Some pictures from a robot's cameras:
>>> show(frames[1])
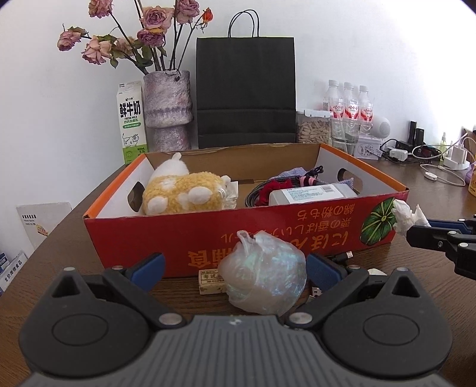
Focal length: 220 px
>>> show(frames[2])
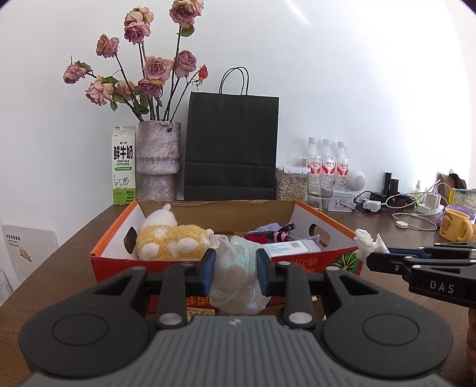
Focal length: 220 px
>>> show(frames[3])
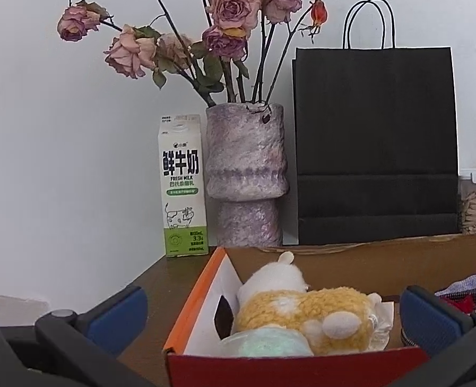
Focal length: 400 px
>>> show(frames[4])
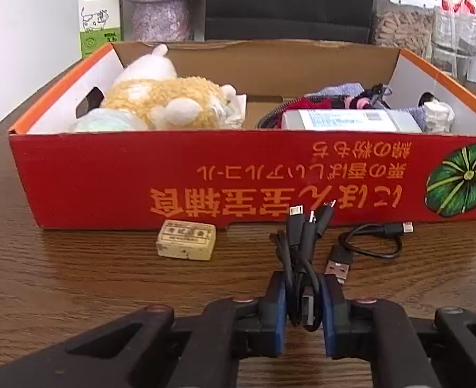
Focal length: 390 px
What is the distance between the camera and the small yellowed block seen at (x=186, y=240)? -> Roughly 22.1 centimetres.
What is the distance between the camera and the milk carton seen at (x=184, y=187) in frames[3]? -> Around 63.4 centimetres.
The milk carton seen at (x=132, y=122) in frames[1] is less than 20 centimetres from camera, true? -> no
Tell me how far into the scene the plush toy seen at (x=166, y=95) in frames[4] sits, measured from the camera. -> The depth is 27.9 centimetres.
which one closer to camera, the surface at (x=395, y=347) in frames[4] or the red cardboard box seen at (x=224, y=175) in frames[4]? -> The surface at (x=395, y=347) in frames[4] sits closer.
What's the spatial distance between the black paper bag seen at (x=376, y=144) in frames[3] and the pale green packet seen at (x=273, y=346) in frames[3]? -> Estimated: 43.4 centimetres.
